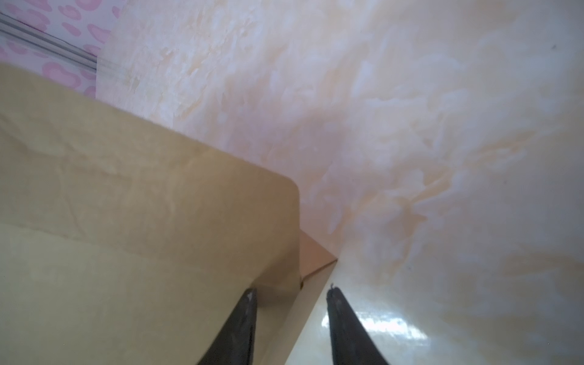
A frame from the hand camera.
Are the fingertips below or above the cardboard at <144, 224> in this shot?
Below.
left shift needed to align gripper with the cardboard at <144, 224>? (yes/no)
Yes.
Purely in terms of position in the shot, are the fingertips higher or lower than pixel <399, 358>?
Higher.
